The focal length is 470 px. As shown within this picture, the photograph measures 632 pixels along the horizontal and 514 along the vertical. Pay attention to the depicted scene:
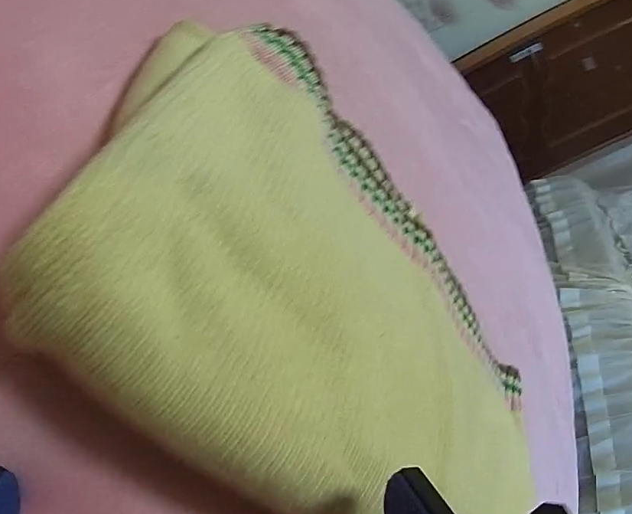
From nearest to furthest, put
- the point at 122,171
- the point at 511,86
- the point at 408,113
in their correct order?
the point at 122,171, the point at 408,113, the point at 511,86

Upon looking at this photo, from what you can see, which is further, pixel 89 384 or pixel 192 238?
pixel 192 238

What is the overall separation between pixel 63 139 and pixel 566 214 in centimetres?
196.5

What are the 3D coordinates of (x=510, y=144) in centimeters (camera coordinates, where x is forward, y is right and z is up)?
(284.6, 129.4, 76.1)

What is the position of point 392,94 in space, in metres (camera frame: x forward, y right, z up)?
(0.469, 0.085, 0.169)

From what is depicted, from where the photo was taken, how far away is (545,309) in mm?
721

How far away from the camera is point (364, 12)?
0.649 meters

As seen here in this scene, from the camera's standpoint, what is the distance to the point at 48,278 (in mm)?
76

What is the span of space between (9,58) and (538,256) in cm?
93.6

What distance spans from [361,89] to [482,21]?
1.906m

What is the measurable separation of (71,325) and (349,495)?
0.083m

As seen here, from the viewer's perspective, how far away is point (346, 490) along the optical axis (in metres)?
0.113

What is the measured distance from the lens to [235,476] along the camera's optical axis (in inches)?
3.89

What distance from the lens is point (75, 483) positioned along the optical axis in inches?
3.23

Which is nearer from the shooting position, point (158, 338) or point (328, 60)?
point (158, 338)

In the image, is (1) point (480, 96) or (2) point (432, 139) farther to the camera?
(1) point (480, 96)

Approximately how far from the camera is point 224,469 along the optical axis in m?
0.097

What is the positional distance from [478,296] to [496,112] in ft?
8.944

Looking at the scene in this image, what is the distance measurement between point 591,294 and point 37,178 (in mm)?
1605

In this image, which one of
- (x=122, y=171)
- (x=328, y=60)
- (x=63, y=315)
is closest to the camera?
(x=63, y=315)

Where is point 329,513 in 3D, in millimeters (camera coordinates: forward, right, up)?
(111, 6, -66)

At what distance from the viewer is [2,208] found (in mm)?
97

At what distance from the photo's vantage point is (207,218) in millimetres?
111
